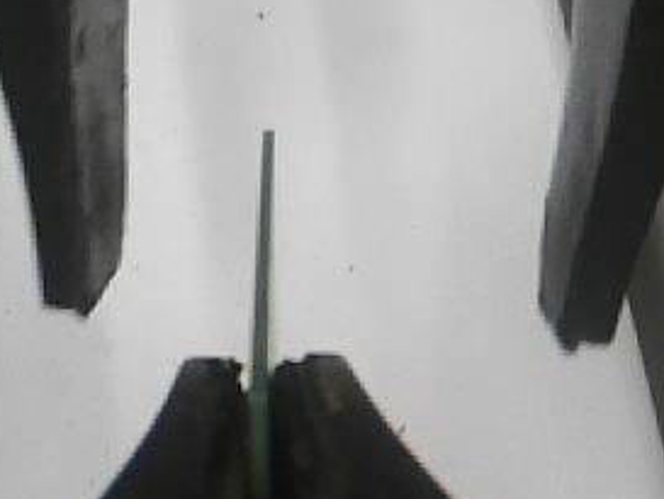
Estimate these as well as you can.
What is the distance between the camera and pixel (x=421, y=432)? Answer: Approximately 30.3 centimeters.
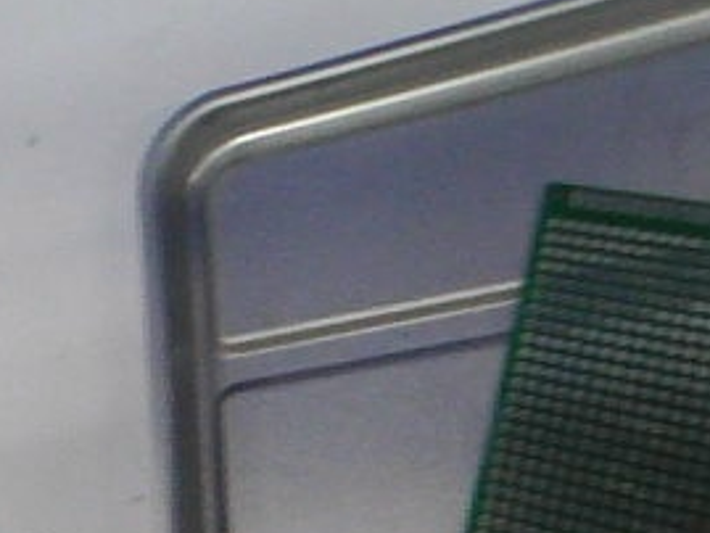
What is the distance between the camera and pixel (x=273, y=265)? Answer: Approximately 23.6 centimeters.
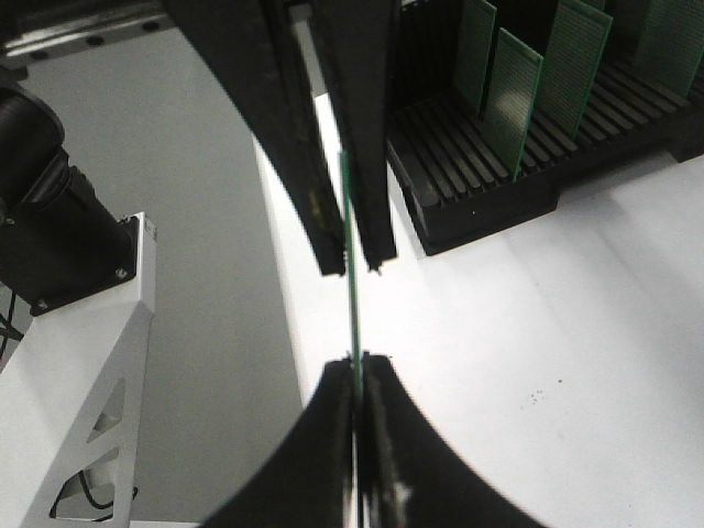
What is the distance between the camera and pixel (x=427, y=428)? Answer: Approximately 8.4 centimeters.
